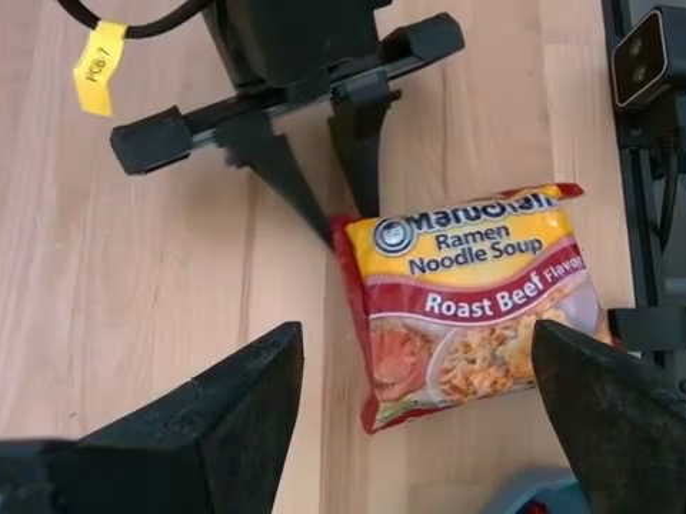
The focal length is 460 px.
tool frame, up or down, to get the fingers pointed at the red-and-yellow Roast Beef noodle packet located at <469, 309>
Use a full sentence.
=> For pointing at the red-and-yellow Roast Beef noodle packet located at <469, 309>, the required vertical shift in the tool frame is down.
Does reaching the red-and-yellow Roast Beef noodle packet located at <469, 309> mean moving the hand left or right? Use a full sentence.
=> To center on the red-and-yellow Roast Beef noodle packet located at <469, 309>, the arm must translate right.
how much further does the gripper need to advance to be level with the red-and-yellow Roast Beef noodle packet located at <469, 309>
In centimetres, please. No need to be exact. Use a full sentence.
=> For the fingertips to be even with the red-and-yellow Roast Beef noodle packet located at <469, 309>, the arm must advance 11 centimetres.
